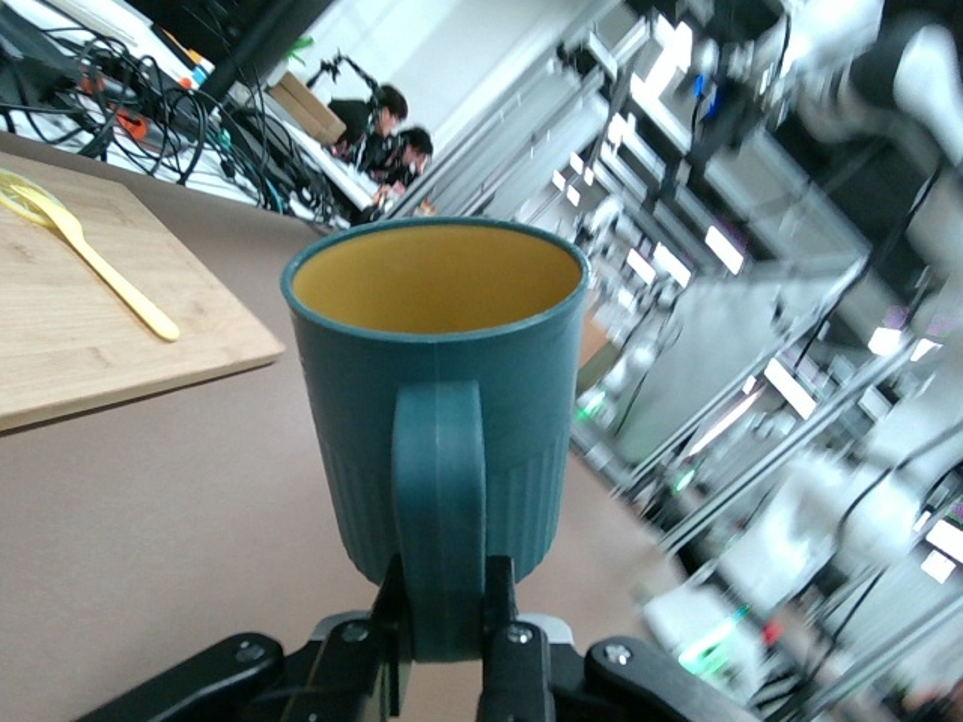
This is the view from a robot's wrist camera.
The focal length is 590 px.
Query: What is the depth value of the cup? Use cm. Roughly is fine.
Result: 11
